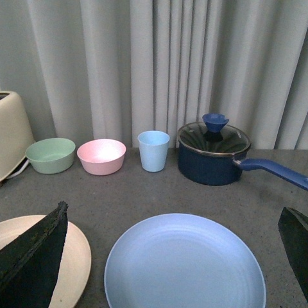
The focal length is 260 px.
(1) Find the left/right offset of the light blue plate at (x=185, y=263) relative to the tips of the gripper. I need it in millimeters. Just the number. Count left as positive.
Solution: -46
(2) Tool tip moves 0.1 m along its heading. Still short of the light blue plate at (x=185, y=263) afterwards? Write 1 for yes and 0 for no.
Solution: 1
